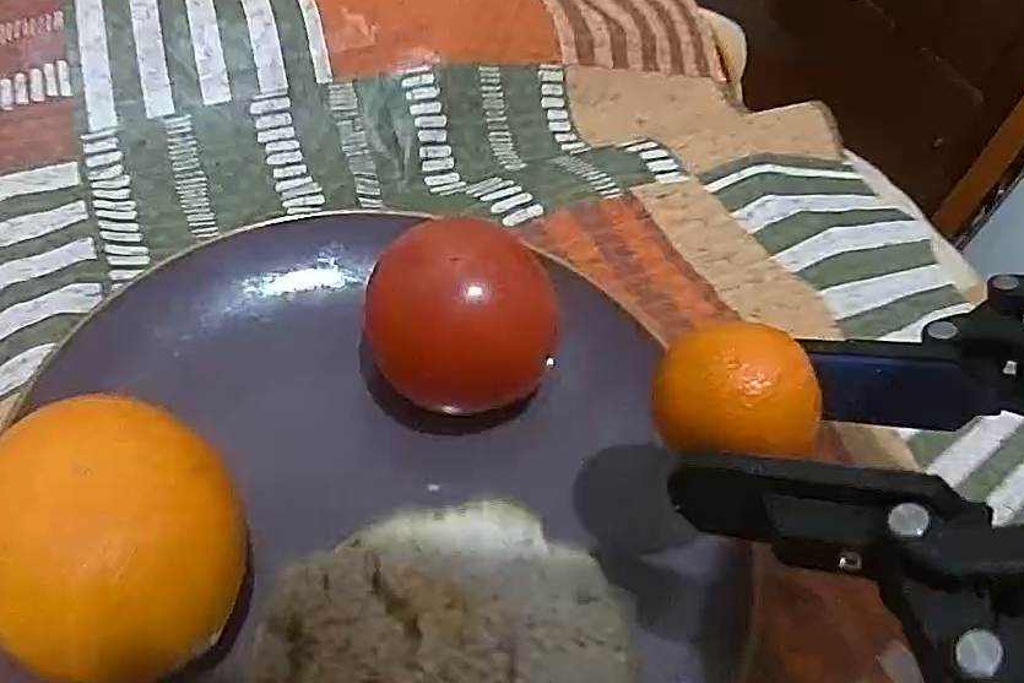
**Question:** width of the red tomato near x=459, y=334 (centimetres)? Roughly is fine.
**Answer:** approx. 5 centimetres

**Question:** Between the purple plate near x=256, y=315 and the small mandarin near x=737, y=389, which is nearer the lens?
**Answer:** the small mandarin

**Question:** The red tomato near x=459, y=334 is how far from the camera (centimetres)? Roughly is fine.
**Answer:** approx. 17 centimetres

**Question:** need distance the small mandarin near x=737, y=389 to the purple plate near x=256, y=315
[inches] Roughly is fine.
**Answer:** approx. 5 inches

